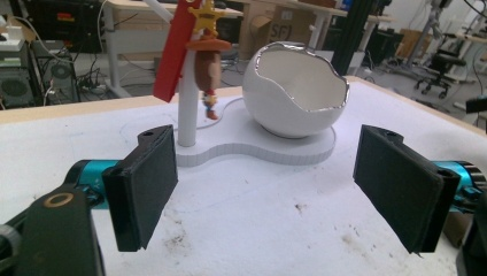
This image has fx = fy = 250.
the white bowl @ (296,91) width (real)	13.0 centimetres
